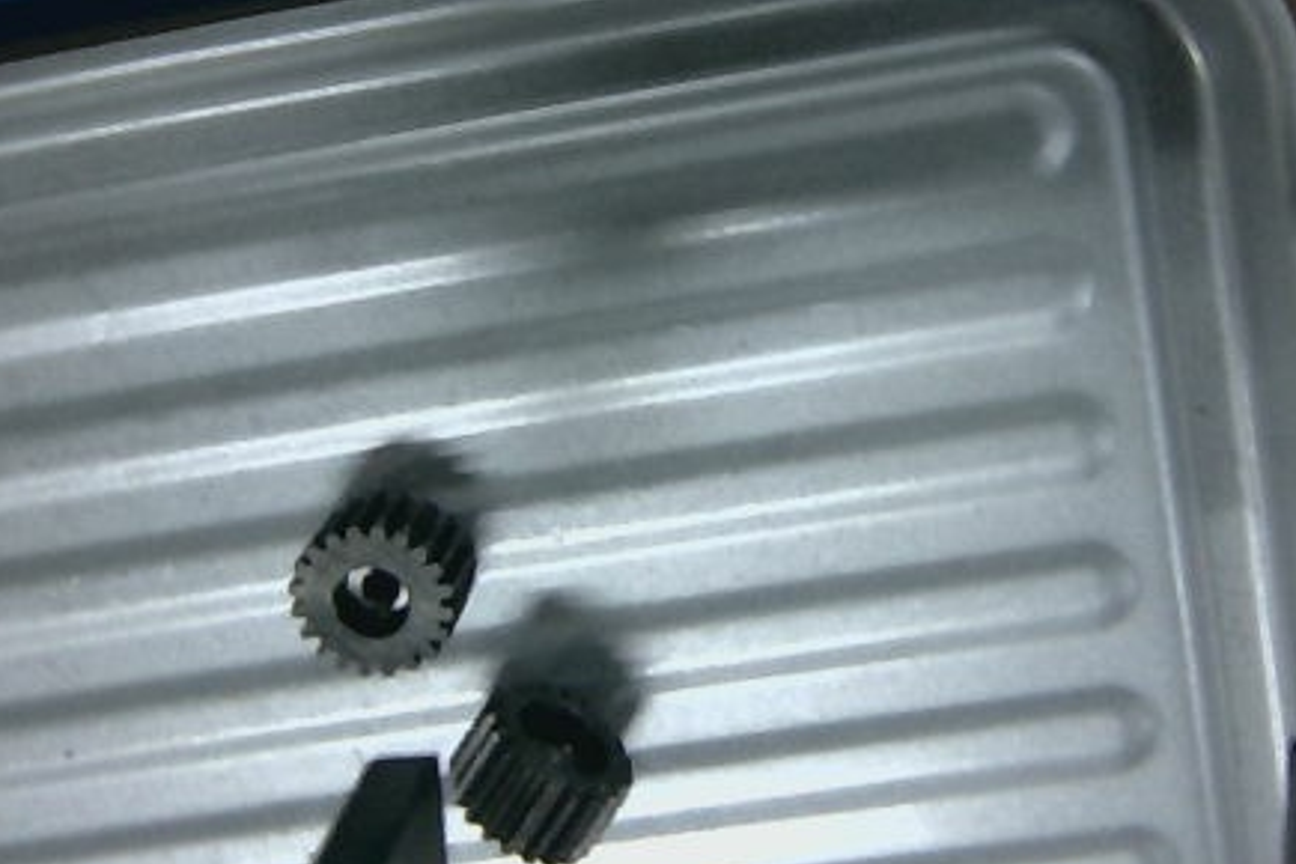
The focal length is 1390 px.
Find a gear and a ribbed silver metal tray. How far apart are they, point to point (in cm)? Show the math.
Gear: at (379, 582), depth ≈ 18.0 cm
Ribbed silver metal tray: at (850, 275), depth ≈ 17.4 cm
Gap across the image ≈ 7.2 cm
Depth gap = 18.0 − 17.4 = 0.6 cm
Distance = √(gap across the image² + depth gap²) = √(7.2² + 0.6²) = 7.2 cm
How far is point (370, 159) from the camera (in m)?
0.174
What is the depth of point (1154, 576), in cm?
17.8
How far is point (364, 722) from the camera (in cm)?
18.4
